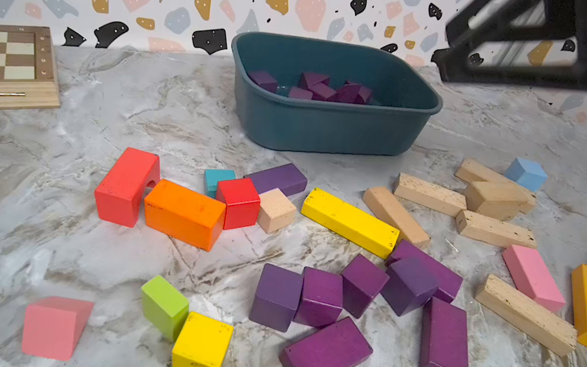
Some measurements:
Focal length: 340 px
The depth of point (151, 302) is 19 cm.
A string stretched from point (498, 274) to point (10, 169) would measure 44 cm.
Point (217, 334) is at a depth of 19 cm.
